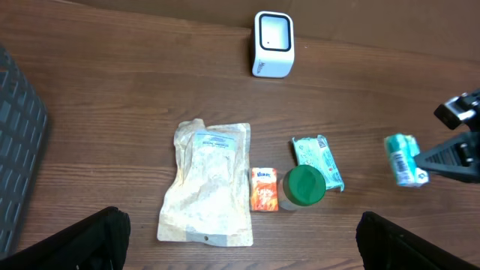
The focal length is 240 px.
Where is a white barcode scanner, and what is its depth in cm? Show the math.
Position in the image: (272, 51)
Opposite edges: (251, 44), (293, 44)
Span in the image = 293 - 251 = 42 px
True span ≈ 9.2 cm
Distance = focal length * true span / span in the image = 240 * 9.2 / 42 = 52.6 cm
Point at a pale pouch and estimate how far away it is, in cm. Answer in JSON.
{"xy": [204, 212], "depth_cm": 40.4}
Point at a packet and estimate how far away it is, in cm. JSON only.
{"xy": [312, 149], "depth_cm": 49.5}
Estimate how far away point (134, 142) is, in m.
0.452
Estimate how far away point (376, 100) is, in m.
0.614
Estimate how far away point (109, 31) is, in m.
0.539
